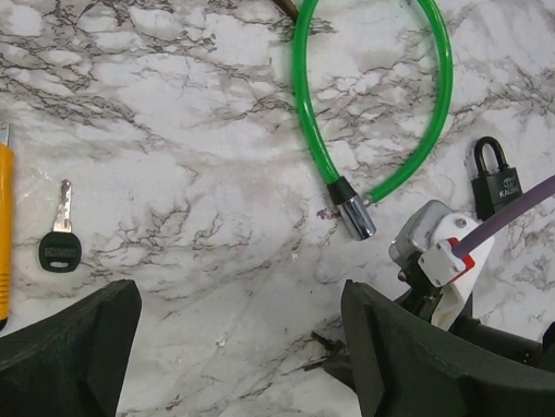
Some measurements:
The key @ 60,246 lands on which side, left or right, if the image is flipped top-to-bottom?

left

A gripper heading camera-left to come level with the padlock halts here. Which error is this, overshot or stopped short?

overshot

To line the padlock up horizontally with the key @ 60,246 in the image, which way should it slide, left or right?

left

